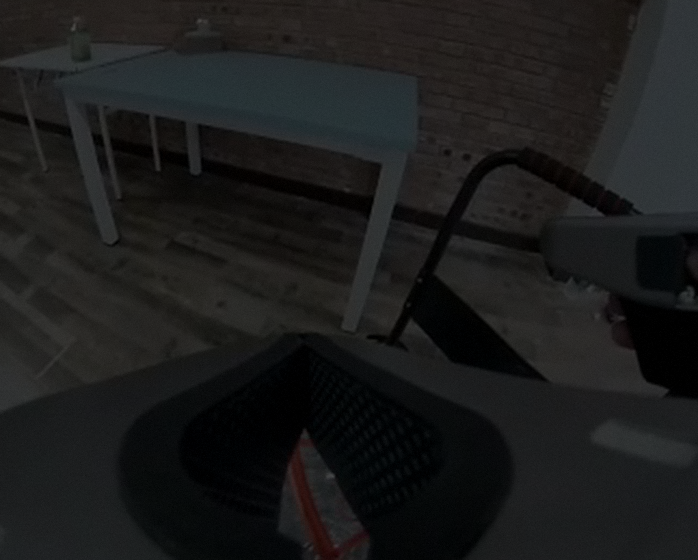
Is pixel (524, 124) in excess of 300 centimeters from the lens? nope
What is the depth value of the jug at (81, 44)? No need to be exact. 80 centimeters
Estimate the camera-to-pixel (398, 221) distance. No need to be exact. 167 centimeters
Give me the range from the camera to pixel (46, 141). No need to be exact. 158 centimeters
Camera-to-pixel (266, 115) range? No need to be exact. 65 centimeters
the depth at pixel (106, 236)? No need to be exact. 116 centimeters
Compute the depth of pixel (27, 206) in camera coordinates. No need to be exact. 118 centimeters
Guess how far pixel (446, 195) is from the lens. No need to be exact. 154 centimeters
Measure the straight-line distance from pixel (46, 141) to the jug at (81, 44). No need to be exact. 134 centimeters
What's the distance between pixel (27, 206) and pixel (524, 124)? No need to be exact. 247 centimeters
